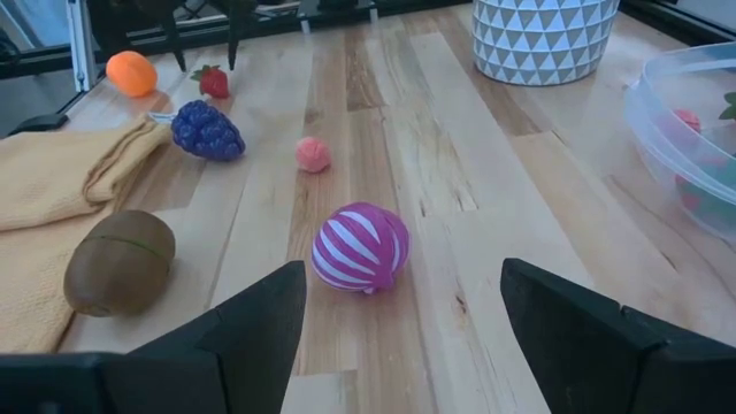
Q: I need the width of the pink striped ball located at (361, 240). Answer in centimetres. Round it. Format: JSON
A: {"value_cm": 5}
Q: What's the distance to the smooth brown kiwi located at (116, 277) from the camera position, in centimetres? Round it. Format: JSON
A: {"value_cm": 20}
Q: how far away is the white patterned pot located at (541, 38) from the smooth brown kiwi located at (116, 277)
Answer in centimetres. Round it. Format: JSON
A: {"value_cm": 37}
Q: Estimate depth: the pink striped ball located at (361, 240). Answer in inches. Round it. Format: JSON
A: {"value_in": 7}
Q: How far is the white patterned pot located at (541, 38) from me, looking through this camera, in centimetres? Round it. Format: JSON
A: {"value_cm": 33}
